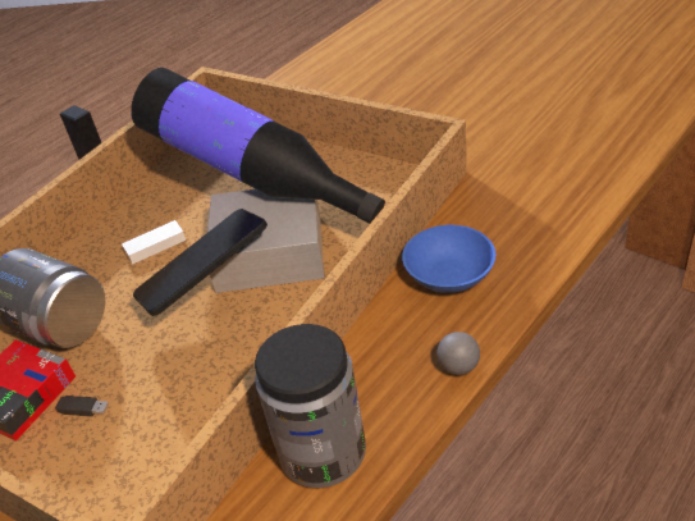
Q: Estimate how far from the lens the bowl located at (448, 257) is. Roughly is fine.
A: Along the camera's viewing axis, the bowl located at (448, 257) is 842 mm out.
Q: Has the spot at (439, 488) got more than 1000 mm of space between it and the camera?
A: yes
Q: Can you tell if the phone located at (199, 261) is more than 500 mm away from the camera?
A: yes
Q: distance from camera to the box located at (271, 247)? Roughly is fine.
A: The box located at (271, 247) lies at roughly 809 mm from the camera.
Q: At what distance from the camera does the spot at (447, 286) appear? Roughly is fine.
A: Measured from the camera, the spot at (447, 286) is 774 mm away.
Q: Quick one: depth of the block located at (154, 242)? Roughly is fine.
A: The picture puts the block located at (154, 242) at a depth of 901 mm.
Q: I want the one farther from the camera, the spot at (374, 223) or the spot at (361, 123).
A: Seen from the camera, of the spot at (374, 223) and the spot at (361, 123) the further one is the spot at (361, 123).
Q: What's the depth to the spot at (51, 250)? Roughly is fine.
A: From the viewpoint of this photo, the spot at (51, 250) is 930 mm away.
